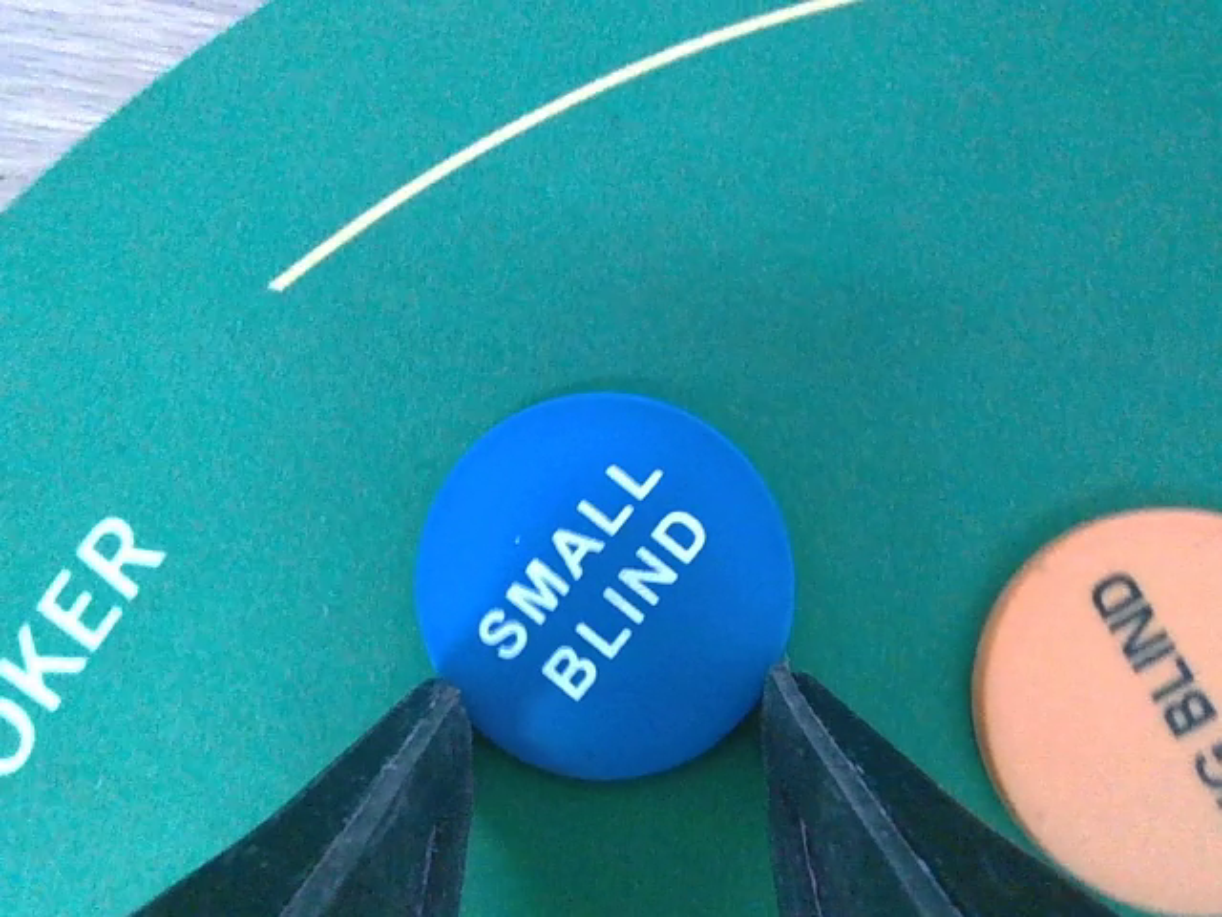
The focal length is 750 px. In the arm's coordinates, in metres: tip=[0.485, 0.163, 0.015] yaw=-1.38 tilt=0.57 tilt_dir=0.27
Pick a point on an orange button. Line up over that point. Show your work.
Orange button: pixel (1096, 686)
Going straight down, the gripper lands at: (617, 718)
Error right in the image ≈ 0.060 m
Error up in the image ≈ 0.005 m
Image right, in the arm's axes = (cos(yaw), sin(yaw)) = (cos(-1.38), sin(-1.38)) = (0.190, -0.982)
Image up, in the arm's axes = (-sin(yaw), cos(yaw)) = (0.982, 0.190)
Move = error right · image right + error up · image up = 0.060 · (0.190, -0.982) + 0.005 · (0.982, 0.190) = (0.016, -0.058) m
New position = tip + move = (0.485, 0.163) + (0.016, -0.058) = (0.501, 0.105) m
Length of the move = √(0.016² + (-0.058)²) = 0.060 m
Lined up before moving (within 0.02 m)? 0.060 ≥ 0.02, so no
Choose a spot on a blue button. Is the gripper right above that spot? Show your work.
Blue button: pixel (604, 558)
Going straight down, the gripper lands at: (617, 718)
Error right in the image ≈ -0.001 m
Error up in the image ≈ 0.021 m
Image right, in the arm's axes = (cos(yaw), sin(yaw)) = (cos(-1.38), sin(-1.38)) = (0.190, -0.982)
Image up, in the arm's axes = (-sin(yaw), cos(yaw)) = (0.982, 0.190)
Move = error right · image right + error up · image up = -0.001 · (0.190, -0.982) + 0.021 · (0.982, 0.190) = (0.020, 0.005) m
New position = tip + move = (0.485, 0.163) + (0.020, 0.005) = (0.505, 0.168) m
Length of the move = √(0.020² + 0.005²) = 0.021 m
Lined up (within 0.02 m)? 0.021 ≥ 0.02, so no
